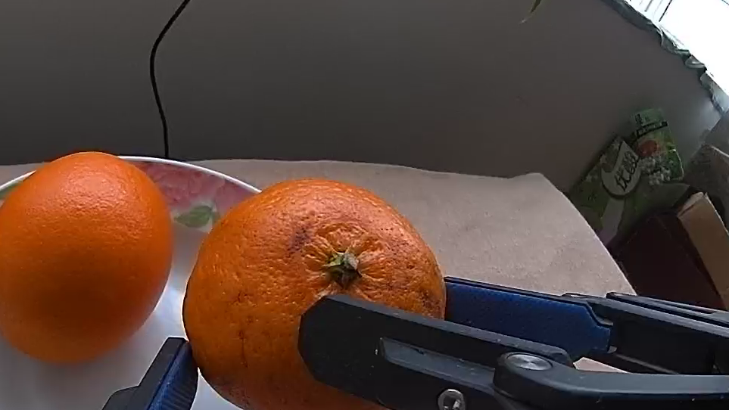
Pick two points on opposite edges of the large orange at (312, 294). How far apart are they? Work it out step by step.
Real span ≈ 6.4 cm
Edges: (244, 408), (373, 194)
Apparent span = √((373 − 244)² + (408 − 194)²) = 250 px
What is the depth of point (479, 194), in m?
0.333
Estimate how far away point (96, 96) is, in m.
0.333
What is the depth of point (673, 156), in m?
0.585
